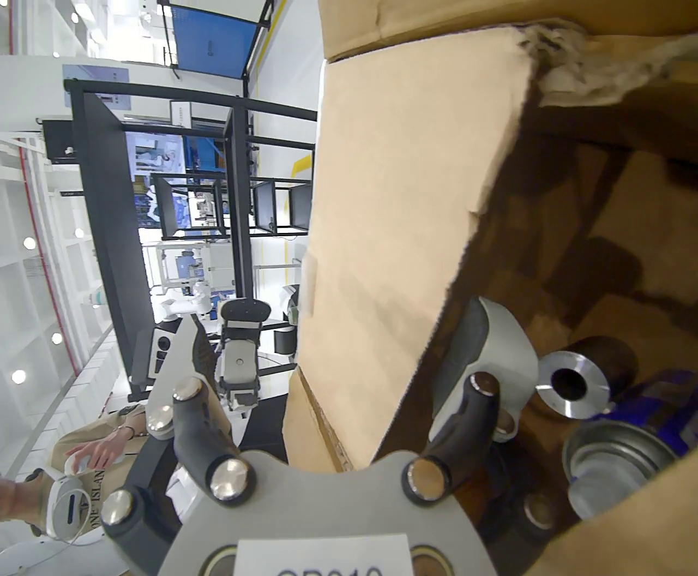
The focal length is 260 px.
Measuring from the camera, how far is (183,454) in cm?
6.4

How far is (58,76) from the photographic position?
210.7cm

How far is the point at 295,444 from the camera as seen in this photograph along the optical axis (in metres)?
0.256

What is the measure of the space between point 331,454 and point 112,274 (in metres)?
0.696

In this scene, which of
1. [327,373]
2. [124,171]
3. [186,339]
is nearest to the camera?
[186,339]

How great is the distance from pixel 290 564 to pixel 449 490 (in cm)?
3.7

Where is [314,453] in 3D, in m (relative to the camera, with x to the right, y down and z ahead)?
(-0.017, 0.133, 0.219)

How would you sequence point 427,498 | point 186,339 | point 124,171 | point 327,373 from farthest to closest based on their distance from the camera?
point 124,171 → point 327,373 → point 186,339 → point 427,498

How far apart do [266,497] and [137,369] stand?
1.037 feet

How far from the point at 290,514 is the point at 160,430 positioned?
0.043 metres

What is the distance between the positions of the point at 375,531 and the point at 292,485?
0.020 m

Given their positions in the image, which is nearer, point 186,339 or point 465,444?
point 465,444

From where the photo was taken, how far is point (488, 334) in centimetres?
7.5

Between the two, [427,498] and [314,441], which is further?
[314,441]

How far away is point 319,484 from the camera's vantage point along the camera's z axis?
6.0 cm

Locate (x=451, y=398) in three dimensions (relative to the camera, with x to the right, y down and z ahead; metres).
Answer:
(0.034, 0.031, 0.075)

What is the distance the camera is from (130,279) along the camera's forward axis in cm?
72.7

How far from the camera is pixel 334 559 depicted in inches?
2.09

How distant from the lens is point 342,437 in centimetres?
20.0

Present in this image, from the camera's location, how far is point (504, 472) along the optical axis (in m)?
0.073

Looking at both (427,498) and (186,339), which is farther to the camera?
(186,339)

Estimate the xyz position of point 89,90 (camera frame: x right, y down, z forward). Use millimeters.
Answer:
(-495, -414, 486)

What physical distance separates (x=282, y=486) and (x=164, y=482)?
1.46 inches
